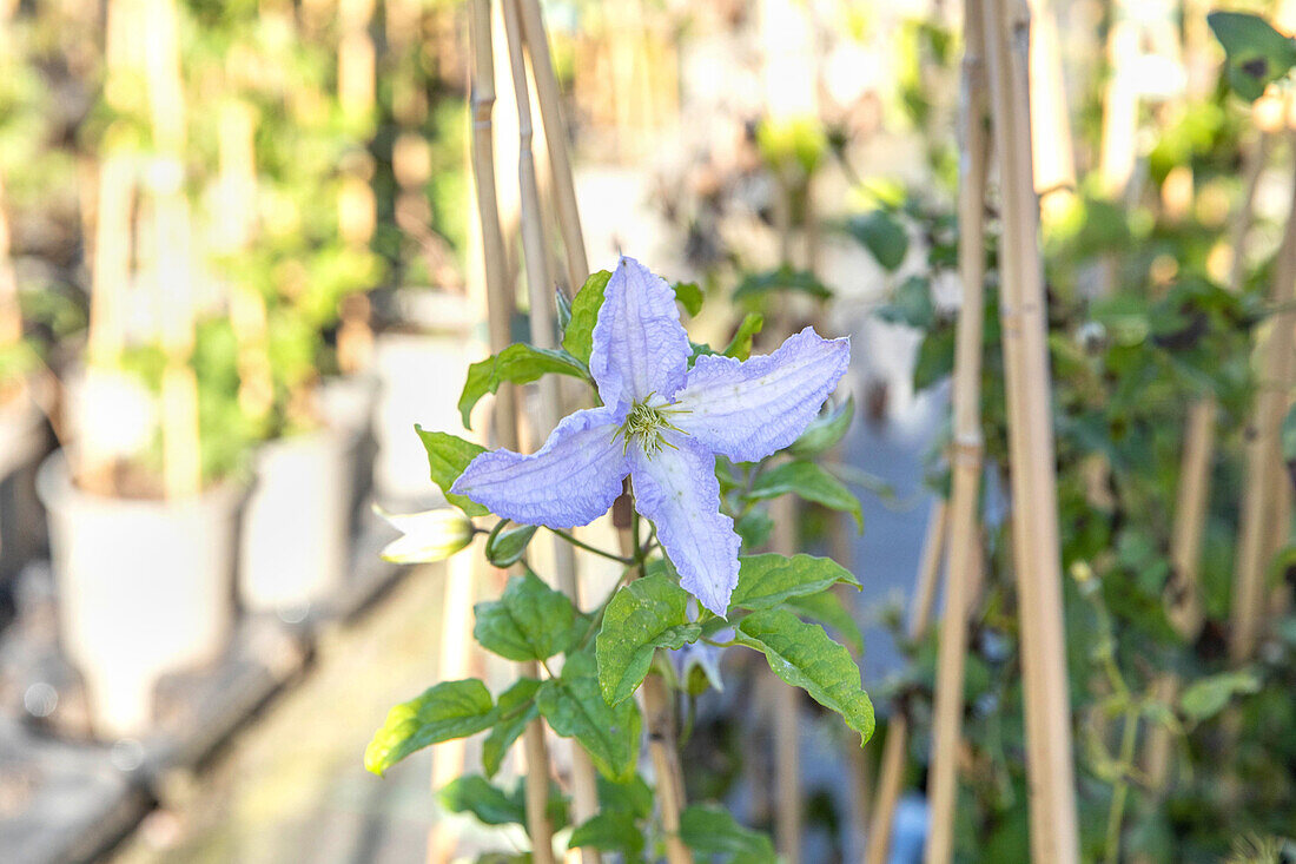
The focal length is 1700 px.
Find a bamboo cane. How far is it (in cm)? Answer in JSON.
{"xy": [898, 714], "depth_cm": 67.9}
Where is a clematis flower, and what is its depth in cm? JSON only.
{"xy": [661, 433], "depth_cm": 42.7}
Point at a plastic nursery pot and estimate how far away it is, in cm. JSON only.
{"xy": [138, 588], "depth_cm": 149.5}
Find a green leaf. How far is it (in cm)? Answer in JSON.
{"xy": [811, 665], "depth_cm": 42.6}
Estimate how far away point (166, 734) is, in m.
1.387
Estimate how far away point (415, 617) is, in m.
1.718
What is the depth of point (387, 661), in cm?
161.1
